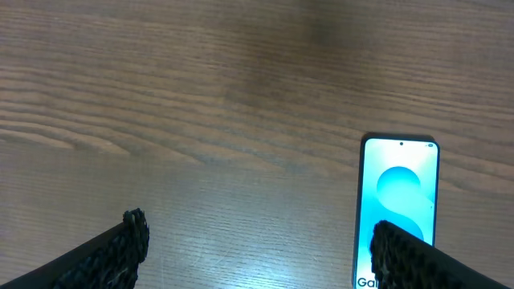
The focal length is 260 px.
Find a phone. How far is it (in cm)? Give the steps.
Position in the image: (398, 165)
Edge pixels: (357, 210), (435, 214)
Apparent size = √((435 − 357)² + (214 − 210)²) = 78 px
Actual size ≈ 7.6 cm
Distance = focal length × actual size / apparent size = 260 × 7.6 / 78 = 25.3 cm
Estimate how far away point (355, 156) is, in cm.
26.6
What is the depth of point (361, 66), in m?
0.268
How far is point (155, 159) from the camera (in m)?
0.270
